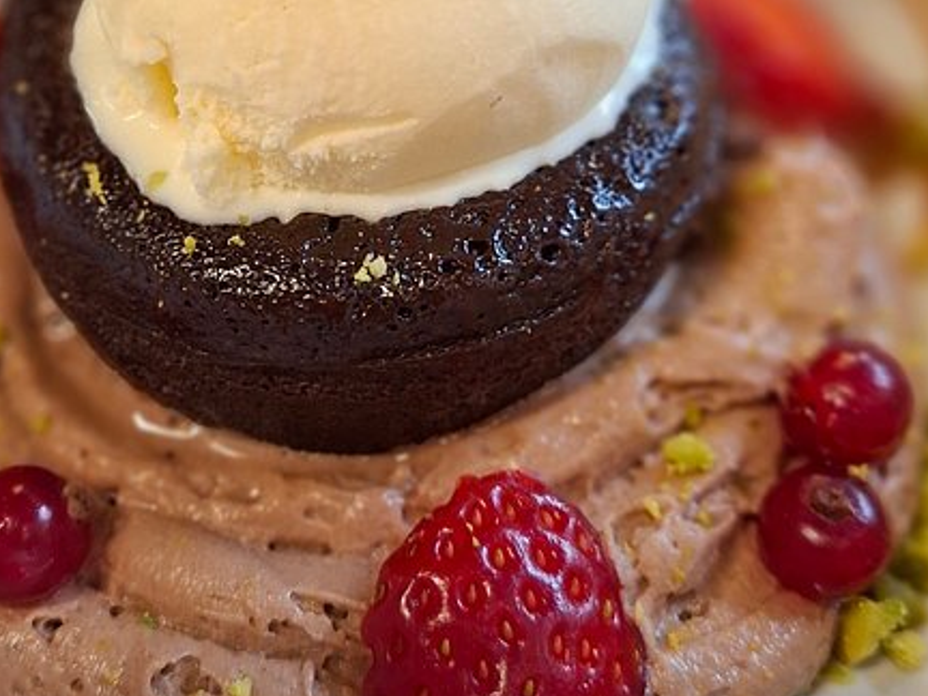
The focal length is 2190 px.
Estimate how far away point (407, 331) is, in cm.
20.7
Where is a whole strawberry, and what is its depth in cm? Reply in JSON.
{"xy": [501, 682], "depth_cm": 18.4}
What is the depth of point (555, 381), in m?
0.22
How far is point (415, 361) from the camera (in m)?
0.21
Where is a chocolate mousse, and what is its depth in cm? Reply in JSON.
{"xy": [314, 533], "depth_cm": 21.0}
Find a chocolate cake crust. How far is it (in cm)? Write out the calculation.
Pixel: (346, 276)
Opposite edges: (24, 235), (664, 269)
Apparent span = √((664 - 24)² + (269 - 235)²) = 641 px
True span ≈ 6.2 cm
Distance = focal length × true span / apparent span = 2190 × 6.2 / 641 = 21.2 cm
